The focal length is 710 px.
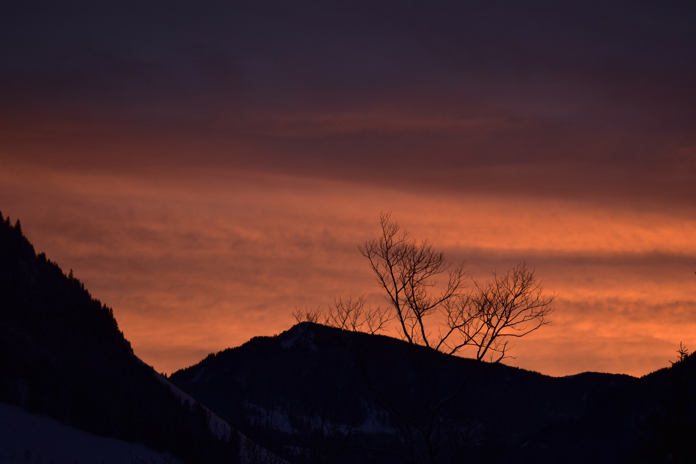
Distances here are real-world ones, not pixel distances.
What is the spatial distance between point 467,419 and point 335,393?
200 inches

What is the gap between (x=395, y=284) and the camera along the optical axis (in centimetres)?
1746

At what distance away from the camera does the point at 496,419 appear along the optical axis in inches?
1034

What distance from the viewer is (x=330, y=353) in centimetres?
2557

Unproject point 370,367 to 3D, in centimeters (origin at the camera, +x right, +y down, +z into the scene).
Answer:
(59, 350, 1815)

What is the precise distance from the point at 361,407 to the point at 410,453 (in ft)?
28.7

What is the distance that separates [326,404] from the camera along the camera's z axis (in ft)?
73.3

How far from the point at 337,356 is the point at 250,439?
5793 millimetres

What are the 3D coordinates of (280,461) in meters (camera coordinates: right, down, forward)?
(-2.26, 7.76, 23.85)

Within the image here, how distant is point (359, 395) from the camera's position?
19662 mm

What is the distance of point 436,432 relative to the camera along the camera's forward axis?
58.8 feet

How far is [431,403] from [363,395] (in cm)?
191

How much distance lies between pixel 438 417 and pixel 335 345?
372cm

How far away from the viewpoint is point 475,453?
18.3m

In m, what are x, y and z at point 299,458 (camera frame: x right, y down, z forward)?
(-1.72, 8.14, 25.31)

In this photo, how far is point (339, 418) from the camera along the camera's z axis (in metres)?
23.3

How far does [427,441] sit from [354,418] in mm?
10912

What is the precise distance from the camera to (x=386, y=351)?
18208 millimetres
